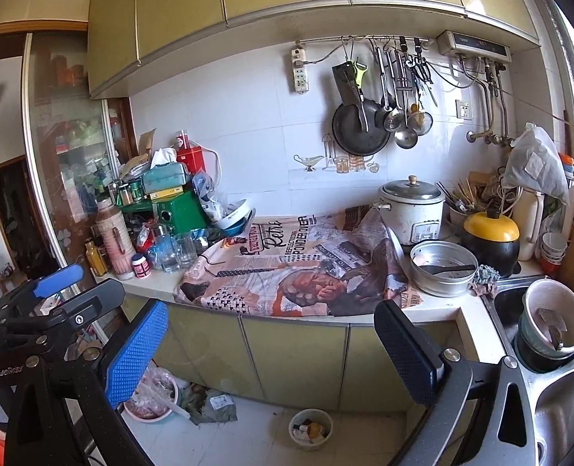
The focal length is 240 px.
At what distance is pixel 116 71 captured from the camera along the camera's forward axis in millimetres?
675

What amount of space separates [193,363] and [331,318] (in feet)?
2.43

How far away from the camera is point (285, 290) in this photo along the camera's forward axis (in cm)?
69.0

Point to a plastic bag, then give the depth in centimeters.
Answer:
(153,397), 88.3 centimeters

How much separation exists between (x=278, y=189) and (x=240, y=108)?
0.41 meters

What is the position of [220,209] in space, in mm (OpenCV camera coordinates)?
(-282, -98, 1008)

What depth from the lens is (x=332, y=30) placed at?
662 mm

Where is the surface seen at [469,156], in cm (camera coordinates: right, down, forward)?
(80.1, -33.0, 80.8)

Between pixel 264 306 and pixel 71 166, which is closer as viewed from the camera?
pixel 264 306

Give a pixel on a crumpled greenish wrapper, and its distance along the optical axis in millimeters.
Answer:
[212,404], 936 millimeters

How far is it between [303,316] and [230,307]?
0.21m

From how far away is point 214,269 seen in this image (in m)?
0.83

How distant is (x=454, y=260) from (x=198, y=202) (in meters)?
1.03

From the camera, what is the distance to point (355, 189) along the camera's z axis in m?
1.00

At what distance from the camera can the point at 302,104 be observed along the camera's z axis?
899 millimetres

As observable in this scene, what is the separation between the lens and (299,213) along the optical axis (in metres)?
1.10

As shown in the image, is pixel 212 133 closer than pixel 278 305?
No

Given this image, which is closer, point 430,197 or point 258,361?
point 430,197

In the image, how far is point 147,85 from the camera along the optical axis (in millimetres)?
920
